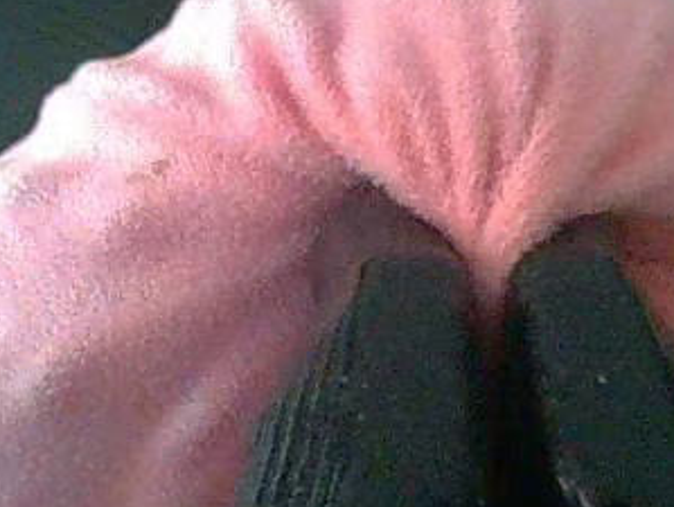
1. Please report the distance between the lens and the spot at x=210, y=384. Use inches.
4 in, roughly.
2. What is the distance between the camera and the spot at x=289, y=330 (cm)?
Close to 10 cm.
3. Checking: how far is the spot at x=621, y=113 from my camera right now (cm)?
It's roughly 10 cm from the lens.
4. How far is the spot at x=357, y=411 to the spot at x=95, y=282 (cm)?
It's about 4 cm.
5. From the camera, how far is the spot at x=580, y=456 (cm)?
Roughly 6 cm.
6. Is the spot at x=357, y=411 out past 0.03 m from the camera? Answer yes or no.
yes
